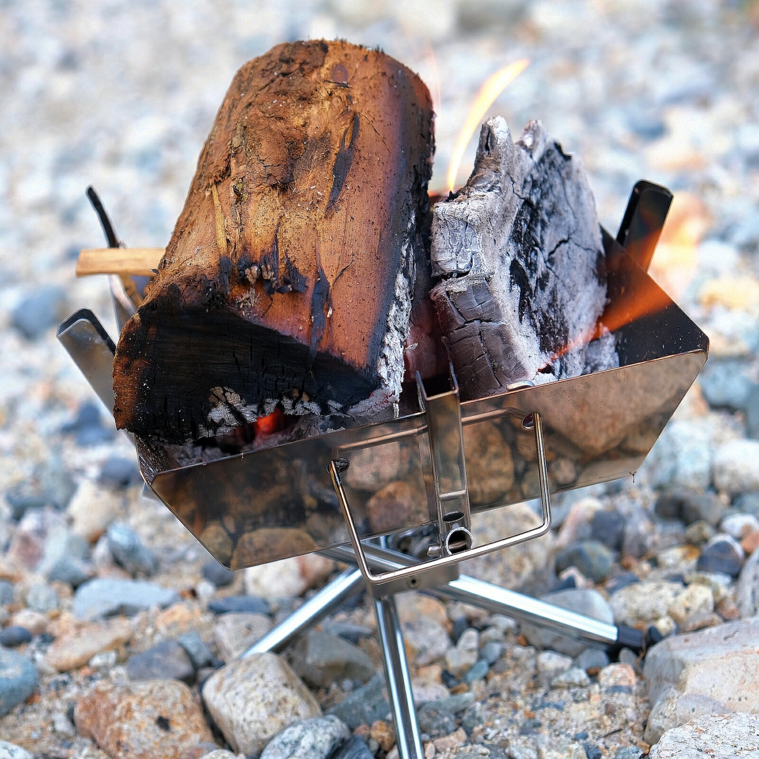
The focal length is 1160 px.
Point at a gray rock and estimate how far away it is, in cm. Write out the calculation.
Pixel: (119, 597)
Opposite edges: (74, 600), (178, 594)
Span in the image = √((178 - 74)² + (600 - 594)²) = 104 px
Actual span ≈ 6.2 cm
Depth = focal length × actual span / span in the image = 1160 × 6.2 / 104 = 69.2 cm
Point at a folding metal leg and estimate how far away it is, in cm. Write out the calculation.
Pixel: (505, 601)
Opposite edges: (323, 551), (644, 644)
Span in the image = √((644 - 323)² + (644 - 551)²) = 334 px
Actual span ≈ 17.3 cm
Depth = focal length × actual span / span in the image = 1160 × 17.3 / 334 = 60.1 cm
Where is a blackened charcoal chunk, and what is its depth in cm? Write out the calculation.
Pixel: (519, 265)
Opposite edges: (522, 379), (526, 127)
Span in the image = √((526 - 522)² + (379 - 127)²) = 252 px
Actual span ≈ 11.8 cm
Depth = focal length × actual span / span in the image = 1160 × 11.8 / 252 = 54.3 cm
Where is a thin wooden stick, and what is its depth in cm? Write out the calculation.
Pixel: (119, 261)
Opposite edges: (77, 263), (160, 260)
Span in the image = √((160 - 77)² + (263 - 260)²) = 83 px
Actual span ≈ 4.2 cm
Depth = focal length × actual span / span in the image = 1160 × 4.2 / 83 = 58.7 cm
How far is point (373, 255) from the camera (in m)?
0.503
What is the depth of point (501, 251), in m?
0.526
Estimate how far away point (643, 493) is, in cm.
73.4
